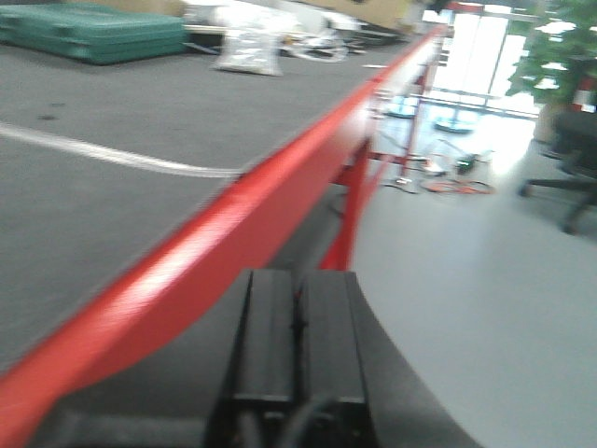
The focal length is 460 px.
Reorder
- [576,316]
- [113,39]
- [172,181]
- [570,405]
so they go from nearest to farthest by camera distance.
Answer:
[172,181], [113,39], [570,405], [576,316]

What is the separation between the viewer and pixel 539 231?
2562mm

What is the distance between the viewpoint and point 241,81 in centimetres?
85.9

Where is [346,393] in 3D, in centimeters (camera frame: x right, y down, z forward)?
(1.0, 3.1, 7.5)

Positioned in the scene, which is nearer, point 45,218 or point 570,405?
point 45,218

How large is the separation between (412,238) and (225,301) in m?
2.349

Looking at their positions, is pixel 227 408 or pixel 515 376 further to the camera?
pixel 515 376

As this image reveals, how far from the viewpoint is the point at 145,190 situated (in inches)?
16.04

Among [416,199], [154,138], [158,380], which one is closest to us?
[158,380]

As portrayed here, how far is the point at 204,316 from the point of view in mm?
94

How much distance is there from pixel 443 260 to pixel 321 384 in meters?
2.220

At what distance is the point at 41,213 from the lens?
356 mm

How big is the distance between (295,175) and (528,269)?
6.638 feet

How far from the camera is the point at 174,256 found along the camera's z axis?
318 mm

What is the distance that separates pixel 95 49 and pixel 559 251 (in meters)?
2.394

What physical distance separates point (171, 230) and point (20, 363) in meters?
0.142

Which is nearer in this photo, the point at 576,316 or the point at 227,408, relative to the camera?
the point at 227,408

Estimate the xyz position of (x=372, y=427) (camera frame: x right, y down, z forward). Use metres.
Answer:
(0.012, 0.032, 0.066)

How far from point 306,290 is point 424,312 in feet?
6.061

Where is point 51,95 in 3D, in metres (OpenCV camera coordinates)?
(-0.342, -0.156, 0.672)

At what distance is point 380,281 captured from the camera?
6.554 ft

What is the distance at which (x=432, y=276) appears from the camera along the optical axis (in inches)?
80.45

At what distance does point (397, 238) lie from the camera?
2.336 m
